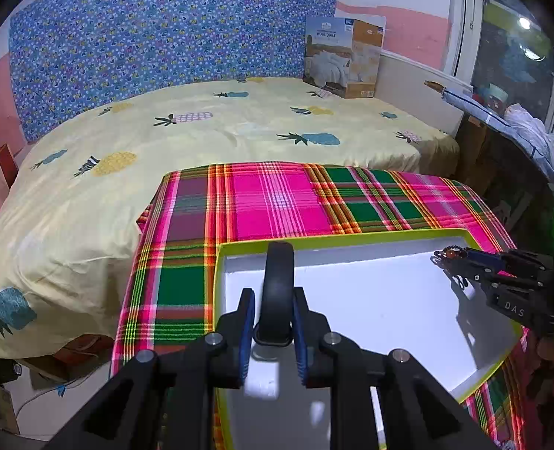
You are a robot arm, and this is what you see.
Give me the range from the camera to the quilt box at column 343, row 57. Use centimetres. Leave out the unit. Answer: 98.6
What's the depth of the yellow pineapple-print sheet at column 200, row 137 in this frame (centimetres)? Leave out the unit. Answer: 53.5
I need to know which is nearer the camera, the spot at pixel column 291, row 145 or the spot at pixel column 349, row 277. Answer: spot at pixel column 349, row 277
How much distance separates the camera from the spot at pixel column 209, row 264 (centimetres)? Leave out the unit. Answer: 17.9
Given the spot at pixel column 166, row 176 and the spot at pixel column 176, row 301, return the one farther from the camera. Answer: spot at pixel column 166, row 176
